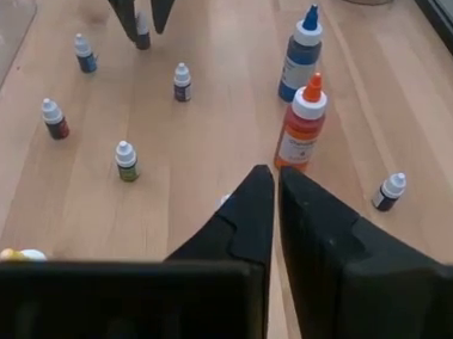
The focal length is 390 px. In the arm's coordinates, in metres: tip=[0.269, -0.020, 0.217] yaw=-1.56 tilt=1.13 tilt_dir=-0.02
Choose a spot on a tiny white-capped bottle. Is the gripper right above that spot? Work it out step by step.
Tiny white-capped bottle: at (390, 193)
Going straight down, the gripper lands: below the image
Error right in the image ≈ 0.143 m
Error up in the image ≈ 0.137 m
Image right, in the arm's axes = (cos(yaw), sin(yaw)) = (cos(-1.56), sin(-1.56)) = (0.011, -1.000)
Image up, in the arm's axes = (-sin(yaw), cos(yaw)) = (1.000, 0.011)
Move = error right · image right + error up · image up = 0.143 · (0.011, -1.000) + 0.137 · (1.000, 0.011) = (0.139, -0.141) m
New position = tip + move = (0.269, -0.020) + (0.139, -0.141) = (0.408, -0.161) m
Length of the move = √(0.139² + (-0.141)²) = 0.198 m
Lined up (within 0.02 m)? 0.198 ≥ 0.02, so no
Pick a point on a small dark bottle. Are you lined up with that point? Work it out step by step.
Small dark bottle: at (55, 119)
Going straight down, the gripper lands: below the image
Error right in the image ≈ -0.173 m
Error up in the image ≈ 0.206 m
Image right, in the arm's axes = (cos(yaw), sin(yaw)) = (cos(-1.56), sin(-1.56)) = (0.011, -1.000)
Image up, in the arm's axes = (-sin(yaw), cos(yaw)) = (1.000, 0.011)
Move = error right · image right + error up · image up = -0.173 · (0.011, -1.000) + 0.206 · (1.000, 0.011) = (0.204, 0.175) m
New position = tip + move = (0.269, -0.020) + (0.204, 0.175) = (0.473, 0.155) m
Length of the move = √(0.204² + 0.175²) = 0.269 m
Lined up (within 0.02 m)? 0.269 ≥ 0.02, so no
